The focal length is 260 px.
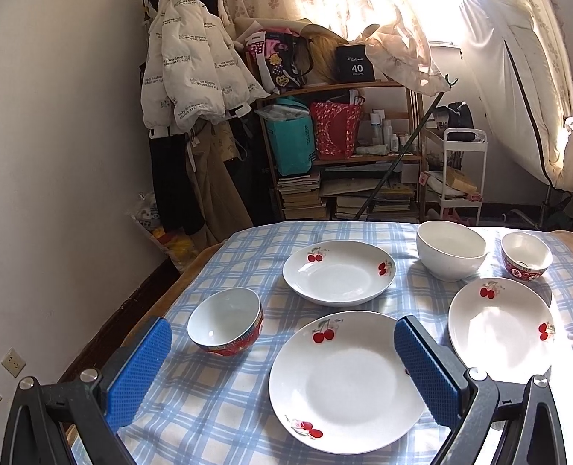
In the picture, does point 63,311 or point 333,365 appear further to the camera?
point 63,311

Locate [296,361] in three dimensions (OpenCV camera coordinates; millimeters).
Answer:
(12, 162, 306)

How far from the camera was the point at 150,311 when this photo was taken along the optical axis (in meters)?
0.557

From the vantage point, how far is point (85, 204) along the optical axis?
0.864 m

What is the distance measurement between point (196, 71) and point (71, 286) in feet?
3.112

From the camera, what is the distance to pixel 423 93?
837mm

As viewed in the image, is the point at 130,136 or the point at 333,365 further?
the point at 130,136

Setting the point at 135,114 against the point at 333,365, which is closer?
the point at 333,365

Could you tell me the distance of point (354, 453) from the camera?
0.573 ft

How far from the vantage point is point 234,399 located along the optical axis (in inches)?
10.46

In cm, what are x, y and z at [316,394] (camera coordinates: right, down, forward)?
(3.6, 19.1, 26.7)

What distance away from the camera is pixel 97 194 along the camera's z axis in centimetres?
91.5

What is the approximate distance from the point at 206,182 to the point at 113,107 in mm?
609

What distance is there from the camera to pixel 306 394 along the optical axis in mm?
268

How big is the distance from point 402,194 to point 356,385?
3.318ft

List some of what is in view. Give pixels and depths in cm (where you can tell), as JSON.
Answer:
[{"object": "deep plate", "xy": [338, 271], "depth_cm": 45.6}, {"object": "small red bowl", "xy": [526, 257]}, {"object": "flat plate", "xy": [347, 382], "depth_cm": 27.3}, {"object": "big white bowl", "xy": [451, 250]}, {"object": "wall sockets", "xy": [13, 363]}, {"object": "cloth", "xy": [219, 434], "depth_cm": 22.6}]

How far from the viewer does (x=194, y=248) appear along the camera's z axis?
3.885 feet

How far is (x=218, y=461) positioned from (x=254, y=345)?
0.571 feet
